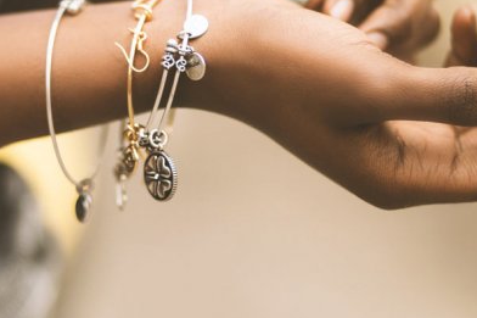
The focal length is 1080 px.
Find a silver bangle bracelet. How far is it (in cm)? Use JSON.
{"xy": [88, 182], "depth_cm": 37.3}
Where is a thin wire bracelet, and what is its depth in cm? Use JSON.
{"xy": [181, 65], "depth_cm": 33.9}
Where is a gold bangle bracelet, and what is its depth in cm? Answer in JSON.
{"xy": [132, 67], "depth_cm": 34.5}
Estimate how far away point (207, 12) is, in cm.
35.0
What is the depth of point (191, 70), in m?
0.340
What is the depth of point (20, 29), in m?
0.362
